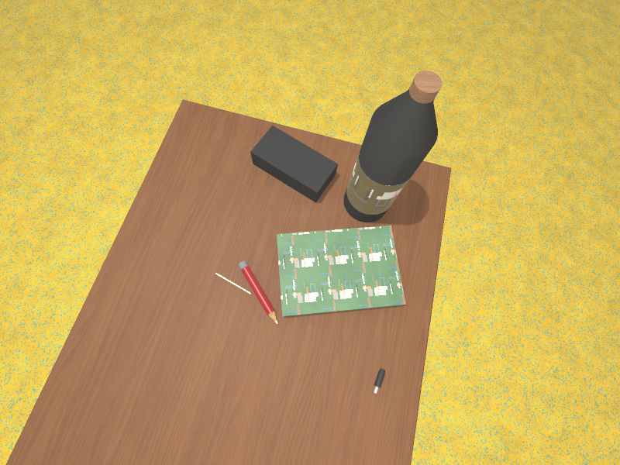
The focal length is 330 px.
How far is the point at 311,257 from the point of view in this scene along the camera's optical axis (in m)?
0.585

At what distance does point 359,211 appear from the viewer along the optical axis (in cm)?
59.2

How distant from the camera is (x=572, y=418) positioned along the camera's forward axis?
1.100 metres

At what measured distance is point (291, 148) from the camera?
0.620 m

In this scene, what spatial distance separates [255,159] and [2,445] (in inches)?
47.19

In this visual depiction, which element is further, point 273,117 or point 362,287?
point 273,117

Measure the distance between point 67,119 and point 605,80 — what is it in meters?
2.467

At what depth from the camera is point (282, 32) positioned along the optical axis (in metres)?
1.583

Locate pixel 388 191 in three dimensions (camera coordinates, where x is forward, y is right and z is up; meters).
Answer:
(0.501, 0.120, 0.062)

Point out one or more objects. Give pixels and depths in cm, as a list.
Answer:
- marker (257, 290): 56.1 cm
- book (339, 270): 58.0 cm
- bottle (393, 149): 40.5 cm
- box (294, 163): 60.9 cm

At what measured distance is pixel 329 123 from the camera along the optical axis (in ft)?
4.687

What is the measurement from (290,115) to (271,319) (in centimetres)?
109.3

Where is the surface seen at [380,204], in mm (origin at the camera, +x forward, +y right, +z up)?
(549, 119, 46)

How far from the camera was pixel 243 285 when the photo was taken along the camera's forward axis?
578 mm

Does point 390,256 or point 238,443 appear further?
point 390,256

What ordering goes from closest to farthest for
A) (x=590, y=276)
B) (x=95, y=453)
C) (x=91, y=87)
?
(x=95, y=453) → (x=590, y=276) → (x=91, y=87)

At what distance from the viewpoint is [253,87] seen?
1469mm

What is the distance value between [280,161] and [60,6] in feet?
5.767
